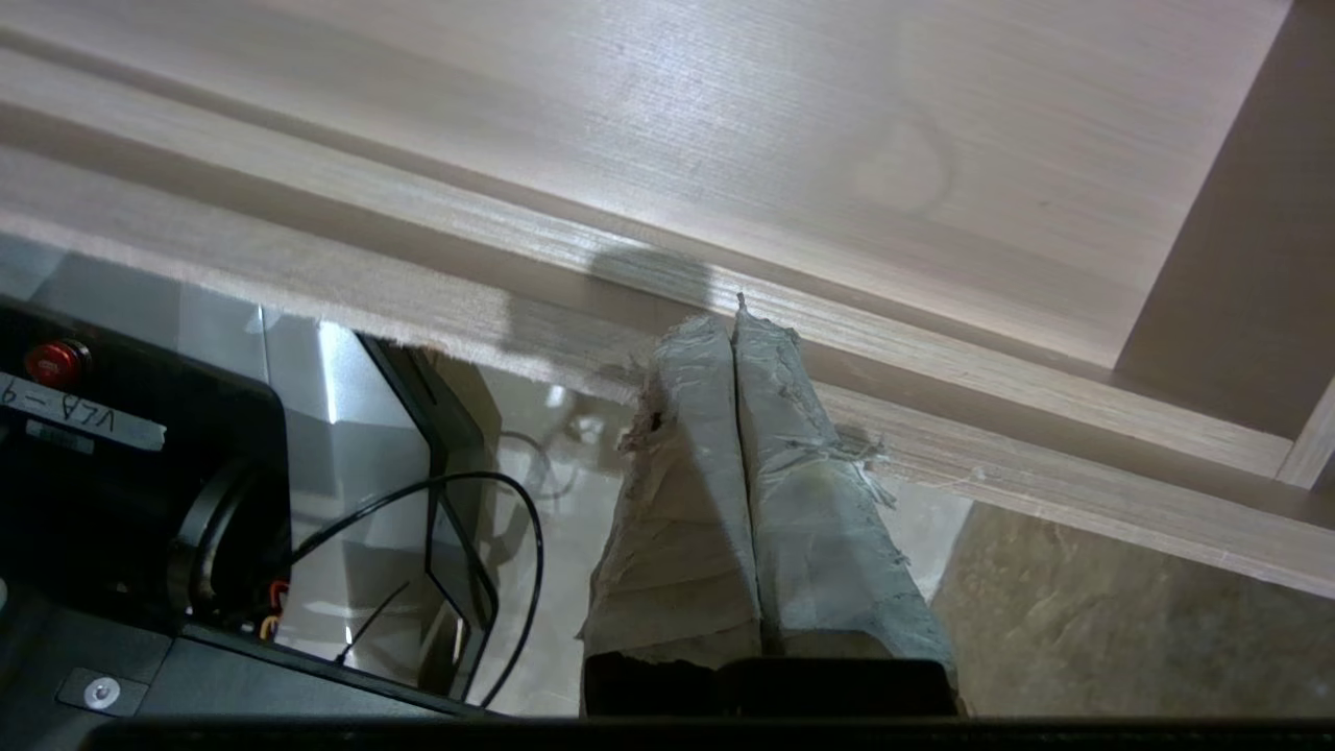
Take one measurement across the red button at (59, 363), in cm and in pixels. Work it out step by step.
Physical span: about 3.2 cm
Endpoints: (28, 373), (80, 358)
Apparent span = sqrt((80 - 28)^2 + (373 - 358)^2) = 54 px
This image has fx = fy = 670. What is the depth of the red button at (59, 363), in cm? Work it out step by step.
Depth = focal length * physical span / apparent span = 670 * 3.2 / 54 = 39.7 cm
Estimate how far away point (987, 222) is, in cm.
37.7
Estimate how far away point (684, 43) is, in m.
0.33
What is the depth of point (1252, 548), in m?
0.23
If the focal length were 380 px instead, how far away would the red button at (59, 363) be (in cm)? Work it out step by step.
Depth = focal length * physical span / apparent span = 380 * 3.2 / 54 = 22.5 cm
